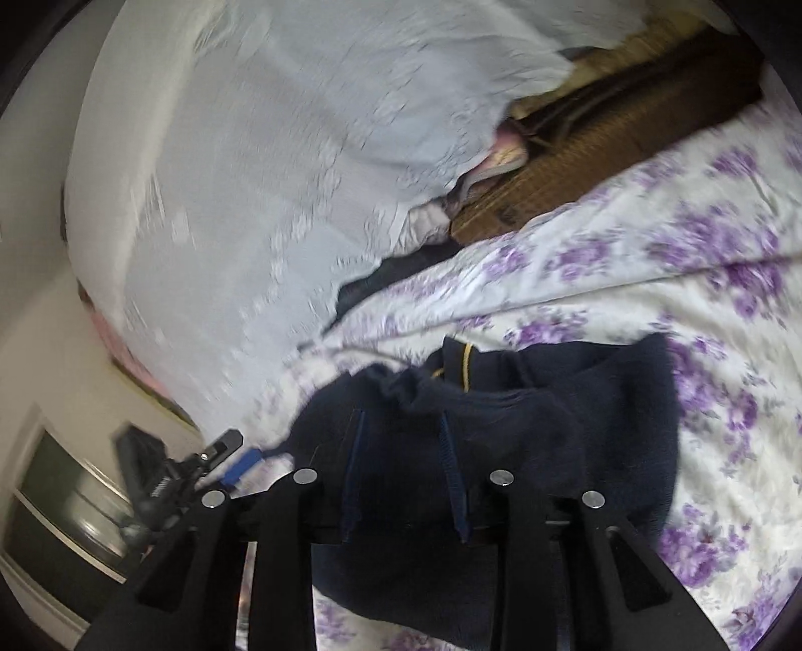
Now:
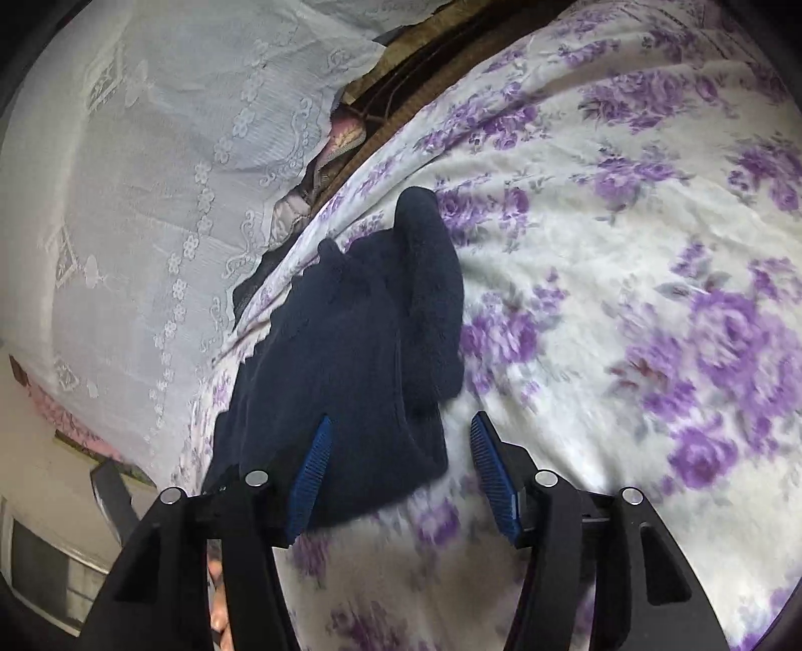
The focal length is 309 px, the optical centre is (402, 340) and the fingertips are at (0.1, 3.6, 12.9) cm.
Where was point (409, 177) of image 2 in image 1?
[629, 287]
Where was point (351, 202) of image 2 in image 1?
[542, 277]
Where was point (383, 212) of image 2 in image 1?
[587, 314]
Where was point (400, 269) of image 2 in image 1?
[603, 421]
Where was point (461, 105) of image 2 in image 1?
[699, 215]
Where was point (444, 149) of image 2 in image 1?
[679, 275]
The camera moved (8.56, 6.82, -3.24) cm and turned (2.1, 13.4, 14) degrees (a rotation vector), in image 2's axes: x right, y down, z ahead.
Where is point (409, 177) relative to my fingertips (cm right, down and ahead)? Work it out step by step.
In image 1: (629, 287)
Lens distortion: too large to triangulate
Estimated depth ≈ 21.0 cm
Right of the camera ≈ 0.5 cm
Down from the camera ≈ -12.4 cm
Offset = (right, down, depth) − fingertips = (0.5, -12.4, 21.0) − (0.1, 3.6, 12.9) = (0.4, -16.0, 8.1) cm
Would closing now pinch that exact spot? no
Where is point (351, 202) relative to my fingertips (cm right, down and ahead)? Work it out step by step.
In image 1: (542, 277)
Lens distortion: too large to triangulate
Estimated depth ≈ 25.3 cm
Right of the camera ≈ -4.6 cm
Down from the camera ≈ -12.4 cm
Offset = (right, down, depth) − fingertips = (-4.6, -12.4, 25.3) − (0.1, 3.6, 12.9) = (-4.7, -16.0, 12.4) cm
Would closing now pinch that exact spot? no
